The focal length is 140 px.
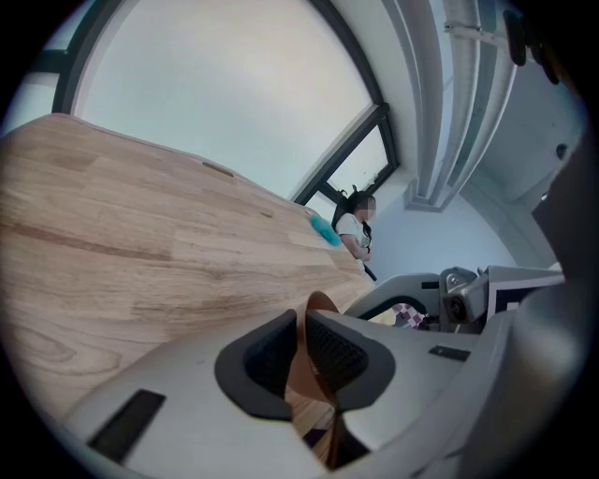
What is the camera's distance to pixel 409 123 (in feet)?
2.452

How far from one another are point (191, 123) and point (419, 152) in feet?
5.800

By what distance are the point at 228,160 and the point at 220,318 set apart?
85.5cm

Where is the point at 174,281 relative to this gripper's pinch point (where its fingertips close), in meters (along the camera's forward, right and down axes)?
(0.022, -0.154, 0.000)

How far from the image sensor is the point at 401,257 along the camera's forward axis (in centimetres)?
207.1

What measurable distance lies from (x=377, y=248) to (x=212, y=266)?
8.714 feet

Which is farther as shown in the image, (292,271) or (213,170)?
(213,170)

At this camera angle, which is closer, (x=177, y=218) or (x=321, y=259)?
(x=177, y=218)

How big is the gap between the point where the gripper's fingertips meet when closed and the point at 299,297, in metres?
0.164

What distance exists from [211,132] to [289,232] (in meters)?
0.676

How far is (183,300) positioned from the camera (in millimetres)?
125

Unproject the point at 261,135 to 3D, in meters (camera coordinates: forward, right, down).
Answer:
(0.703, -0.211, -0.586)

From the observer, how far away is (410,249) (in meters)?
1.998

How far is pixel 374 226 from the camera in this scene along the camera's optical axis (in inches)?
73.27

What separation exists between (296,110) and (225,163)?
1.716ft

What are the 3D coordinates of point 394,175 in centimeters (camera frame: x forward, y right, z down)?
(148.6, 120.4, -76.2)

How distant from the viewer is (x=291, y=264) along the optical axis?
321 millimetres

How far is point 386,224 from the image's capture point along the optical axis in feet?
7.264

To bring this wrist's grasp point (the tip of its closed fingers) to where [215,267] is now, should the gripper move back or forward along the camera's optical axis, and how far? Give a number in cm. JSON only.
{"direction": "forward", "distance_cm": 7.7}

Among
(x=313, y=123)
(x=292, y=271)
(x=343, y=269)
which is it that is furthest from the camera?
(x=313, y=123)

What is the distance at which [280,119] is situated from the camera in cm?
67.5

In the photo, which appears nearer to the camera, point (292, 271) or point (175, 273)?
point (175, 273)

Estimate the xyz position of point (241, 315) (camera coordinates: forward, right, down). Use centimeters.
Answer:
(16.1, -7.4, 10.3)

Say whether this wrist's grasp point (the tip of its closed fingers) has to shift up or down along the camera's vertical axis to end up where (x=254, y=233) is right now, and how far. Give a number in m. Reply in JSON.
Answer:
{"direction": "up", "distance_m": 0.060}

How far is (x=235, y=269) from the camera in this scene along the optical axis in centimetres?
20.8

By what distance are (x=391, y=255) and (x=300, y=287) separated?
8.189 ft

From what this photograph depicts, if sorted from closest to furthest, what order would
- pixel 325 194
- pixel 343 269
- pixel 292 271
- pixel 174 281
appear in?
pixel 174 281
pixel 292 271
pixel 343 269
pixel 325 194
